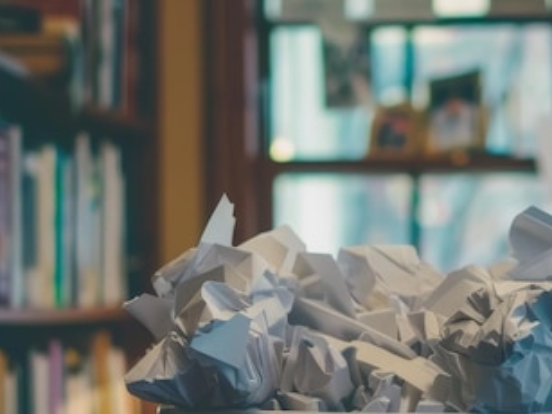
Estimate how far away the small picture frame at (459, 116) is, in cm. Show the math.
Edges: (456, 73), (455, 151)
Physical span ≈ 12.6 cm
Apparent span = sqrt((456 - 455)^2 + (151 - 73)^2) = 78 px
Focal length ≈ 2340 px
Depth = focal length * physical span / apparent span = 2340 * 12.6 / 78 = 378.0 cm
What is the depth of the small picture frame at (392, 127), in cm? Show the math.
Edges: (370, 131), (424, 131)
Physical span ≈ 8.9 cm
Apparent span = 424 - 370 = 54 px
Depth = focal length * physical span / apparent span = 2340 * 8.9 / 54 = 385.7 cm
